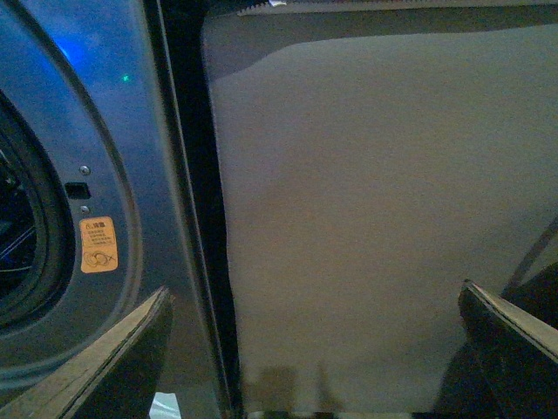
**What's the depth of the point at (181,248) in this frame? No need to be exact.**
about 32 centimeters

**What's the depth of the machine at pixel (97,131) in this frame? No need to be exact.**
about 26 centimeters

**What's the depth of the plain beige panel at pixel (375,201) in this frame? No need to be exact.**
about 32 centimeters

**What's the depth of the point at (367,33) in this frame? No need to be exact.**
about 25 centimeters

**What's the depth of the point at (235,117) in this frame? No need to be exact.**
about 28 centimeters

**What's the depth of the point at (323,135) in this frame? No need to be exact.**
about 28 centimeters

